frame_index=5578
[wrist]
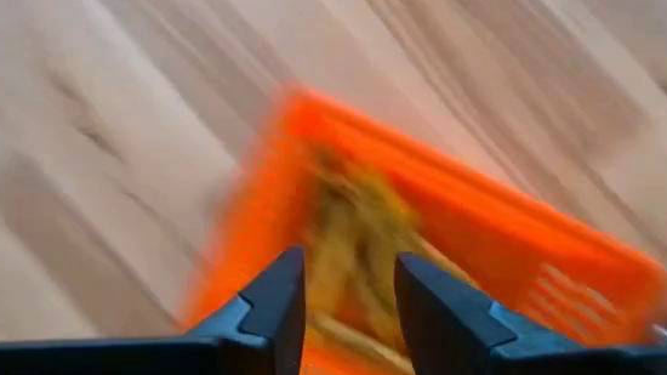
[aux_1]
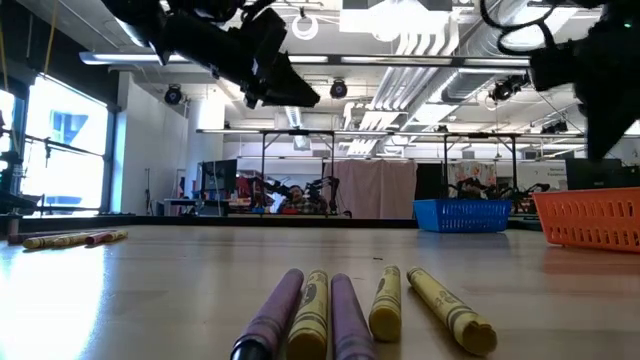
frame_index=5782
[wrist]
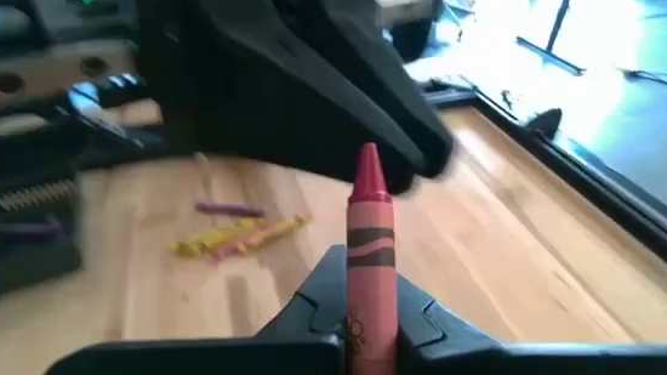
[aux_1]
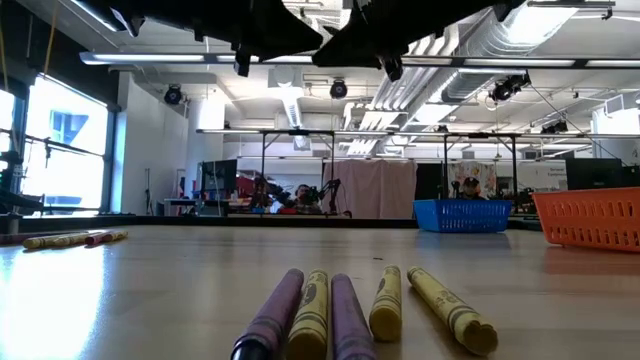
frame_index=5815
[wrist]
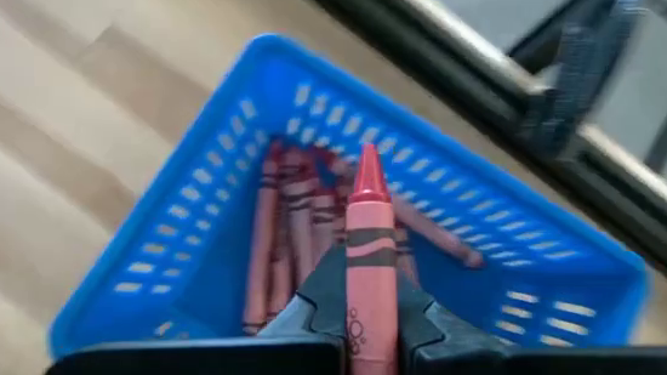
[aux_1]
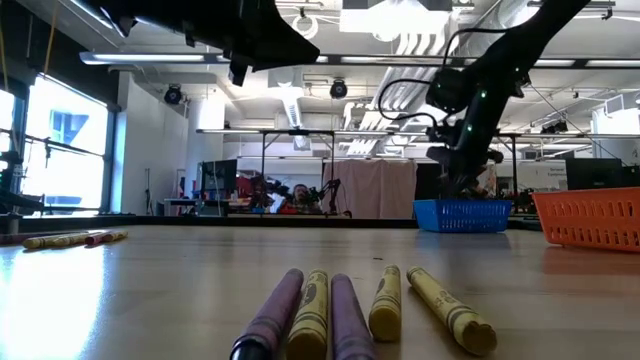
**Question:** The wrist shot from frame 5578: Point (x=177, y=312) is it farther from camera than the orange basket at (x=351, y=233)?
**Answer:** Yes

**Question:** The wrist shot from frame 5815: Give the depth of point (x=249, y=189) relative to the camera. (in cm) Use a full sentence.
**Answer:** The camera sees point (x=249, y=189) at a depth of 16.6 cm.

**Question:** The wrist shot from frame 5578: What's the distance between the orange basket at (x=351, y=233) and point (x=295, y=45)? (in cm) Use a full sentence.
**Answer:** The vector from the orange basket at (x=351, y=233) to point (x=295, y=45) has a length of 10.0 cm.

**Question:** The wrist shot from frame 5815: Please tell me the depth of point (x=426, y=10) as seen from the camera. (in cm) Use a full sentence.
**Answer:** The z-distance from the camera to point (x=426, y=10) is 18.9 cm.

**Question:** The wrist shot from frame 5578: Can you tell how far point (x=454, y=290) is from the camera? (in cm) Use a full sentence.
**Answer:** From the look of it, point (x=454, y=290) is 8.1 cm from the camera.

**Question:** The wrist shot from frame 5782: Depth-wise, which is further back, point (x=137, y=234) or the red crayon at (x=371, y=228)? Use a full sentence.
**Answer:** When point (x=137, y=234) and the red crayon at (x=371, y=228) are compared by camera distance, the farther is point (x=137, y=234).

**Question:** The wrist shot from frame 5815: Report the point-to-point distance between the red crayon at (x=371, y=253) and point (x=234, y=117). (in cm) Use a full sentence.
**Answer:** The distance separating the red crayon at (x=371, y=253) and point (x=234, y=117) is roughly 7.9 cm.

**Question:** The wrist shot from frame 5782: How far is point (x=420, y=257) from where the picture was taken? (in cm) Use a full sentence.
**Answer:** Measured from the camera, point (x=420, y=257) is 38.6 cm away.

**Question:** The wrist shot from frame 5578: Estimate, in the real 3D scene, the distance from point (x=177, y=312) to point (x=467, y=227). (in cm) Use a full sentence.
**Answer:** Point (x=467, y=227) lies at a distance from point (x=177, y=312) of about 16.4 cm.

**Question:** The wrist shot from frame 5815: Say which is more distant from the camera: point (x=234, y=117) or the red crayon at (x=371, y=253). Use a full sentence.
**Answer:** When point (x=234, y=117) and the red crayon at (x=371, y=253) are compared by camera distance, the farther is point (x=234, y=117).

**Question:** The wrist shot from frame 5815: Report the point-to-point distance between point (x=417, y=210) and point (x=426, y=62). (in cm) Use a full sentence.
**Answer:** From point (x=417, y=210) to point (x=426, y=62) it is 7.1 cm.

